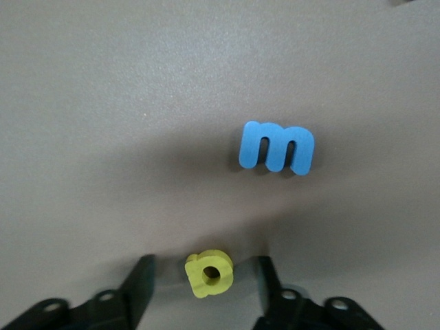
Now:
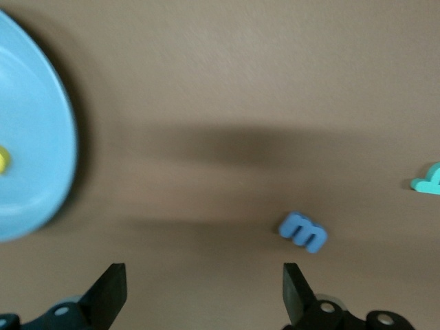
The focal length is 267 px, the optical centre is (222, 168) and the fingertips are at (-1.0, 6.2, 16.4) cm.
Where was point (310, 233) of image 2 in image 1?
[286, 142]
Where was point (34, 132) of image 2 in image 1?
out of view
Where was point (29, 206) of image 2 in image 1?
out of view
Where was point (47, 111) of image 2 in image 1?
out of view
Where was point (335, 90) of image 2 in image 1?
out of view
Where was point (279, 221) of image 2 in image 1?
[235, 149]
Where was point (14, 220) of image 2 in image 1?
out of view
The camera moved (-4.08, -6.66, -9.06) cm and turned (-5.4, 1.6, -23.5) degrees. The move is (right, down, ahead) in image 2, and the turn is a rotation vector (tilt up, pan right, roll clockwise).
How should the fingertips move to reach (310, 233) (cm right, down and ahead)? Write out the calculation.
In image 1: (286, 142)
Lens distortion: small
Without the rotation = (286, 142) rotated by (5.4, -1.6, 23.5) degrees = (289, 144)
Parallax in y = 144 − 233 = -89 px
Pixels from centre = 144 − 168 = -24 px
Depth = (focal length × move down − pixels from centre × move ahead) ÷ parallax = (267 × (-6.66) − (-24) × (-9.06)) ÷ (-89) = (-1778.22 − 217.44) ÷ (-89) = -1995.66 ÷ (-89) = 22.4 cm
Right of the camera = (x − centre x) × depth ÷ focal length = (310 − 222) × 22.4 ÷ 267 = 7.4 cm
Down from the camera = (y − centre y) × depth ÷ focal length = (233 − 168) × 22.4 ÷ 267 = 5.5 cm
From the fingertips = (right, down, depth) − fingertips = (7.4, 5.5, 22.4) − (-1.0, 6.2, 16.4) = (8.4, -0.7, 6.0) cm
Between the fingers? no
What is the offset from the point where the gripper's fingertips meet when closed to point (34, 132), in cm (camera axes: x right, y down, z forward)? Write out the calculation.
In image 1: out of view, so can't triangulate
Depth ≈ 21.8 cm
Right of the camera ≈ -15.5 cm
Down from the camera ≈ -2.9 cm
From the fingertips = (right, down, depth) − fingertips = (-15.5, -2.9, 21.8) − (-1.0, 6.2, 16.4) = (-14.5, -9.1, 5.4) cm
Between the fingers? no
